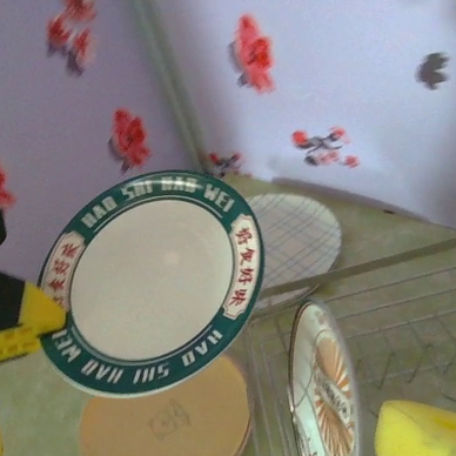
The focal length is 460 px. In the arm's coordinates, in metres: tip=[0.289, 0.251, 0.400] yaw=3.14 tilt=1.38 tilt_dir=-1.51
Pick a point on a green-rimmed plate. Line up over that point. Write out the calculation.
Green-rimmed plate: pixel (154, 270)
Going straight down, the gripper lands: below the image
Offset right in the image ≈ -0.063 m
Offset up in the image ≈ 0.218 m
Image right, in the arm's axes = (cos(yaw), sin(yaw)) = (cos(3.14), sin(3.14)) = (-1.000, 0.002)
Image up, in the arm's axes = (-sin(yaw), cos(yaw)) = (-0.002, -1.000)
Move = offset right × image right + offset up × image up = -0.063 × (-1.000, 0.002) + 0.218 × (-0.002, -1.000) = (0.063, -0.218) m
Target = tip + move = (0.289, 0.251) + (0.063, -0.218) = (0.352, 0.033) m
Length of the move = √(0.063² + (-0.218)²) = 0.227 m
Lined up to begin with (within 0.02 m)? 0.227 ≥ 0.02, so no
